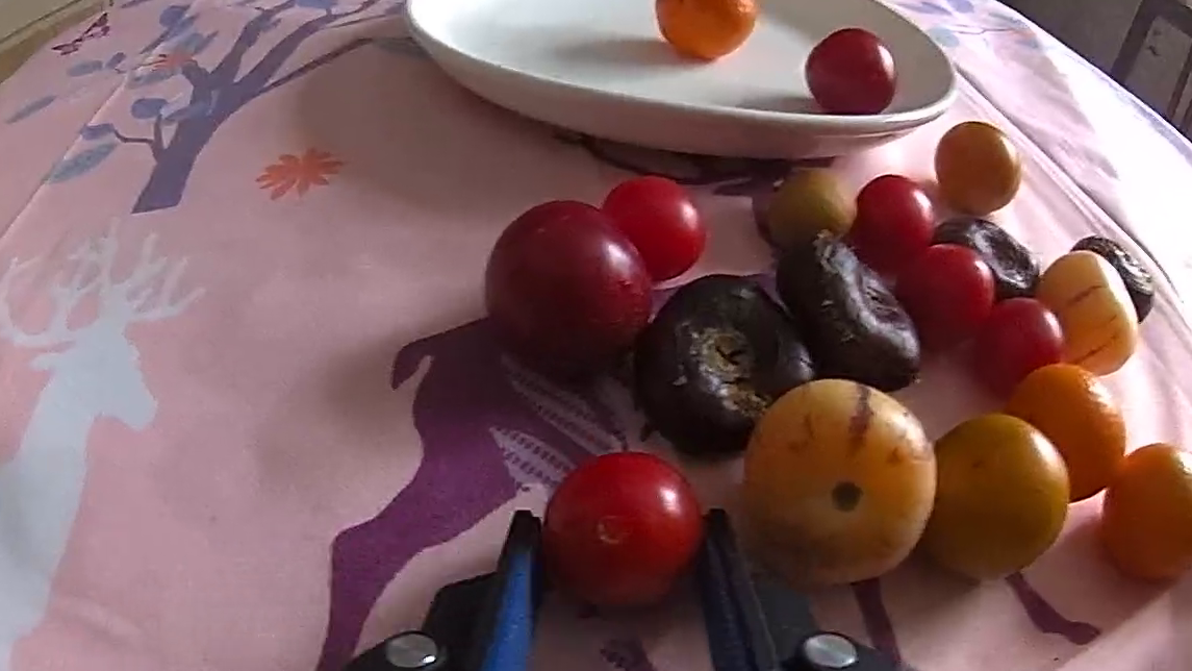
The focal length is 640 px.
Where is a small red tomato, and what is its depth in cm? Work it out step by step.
Position in the image: (623, 526)
Edge pixels: (543, 529), (701, 529)
Size in the image = 701 - 543 = 158 px
Actual size ~ 2.8 cm
Distance from the camera = focal length * actual size / size in the image = 640 * 2.8 / 158 = 11.3 cm
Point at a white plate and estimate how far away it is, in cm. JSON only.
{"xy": [521, 32], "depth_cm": 27.7}
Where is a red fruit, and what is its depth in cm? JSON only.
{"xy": [851, 69], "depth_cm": 21.9}
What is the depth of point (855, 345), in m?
0.142
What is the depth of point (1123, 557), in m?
0.123
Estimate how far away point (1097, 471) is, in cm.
12.4
